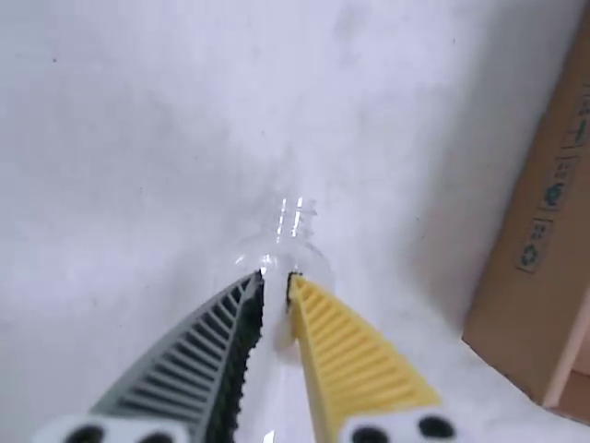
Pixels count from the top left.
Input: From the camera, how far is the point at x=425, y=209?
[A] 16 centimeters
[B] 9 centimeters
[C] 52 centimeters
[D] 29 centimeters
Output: [A] 16 centimeters
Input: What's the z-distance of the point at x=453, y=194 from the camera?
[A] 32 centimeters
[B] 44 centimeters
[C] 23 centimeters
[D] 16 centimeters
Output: [D] 16 centimeters
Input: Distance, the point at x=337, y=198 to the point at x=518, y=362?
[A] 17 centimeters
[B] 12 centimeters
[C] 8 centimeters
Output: [C] 8 centimeters
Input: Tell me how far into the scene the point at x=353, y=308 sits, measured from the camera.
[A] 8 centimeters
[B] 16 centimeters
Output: [B] 16 centimeters
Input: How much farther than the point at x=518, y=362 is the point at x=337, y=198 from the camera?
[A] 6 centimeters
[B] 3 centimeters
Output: [B] 3 centimeters
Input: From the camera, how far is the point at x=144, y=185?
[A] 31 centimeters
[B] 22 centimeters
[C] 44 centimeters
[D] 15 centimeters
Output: [D] 15 centimeters
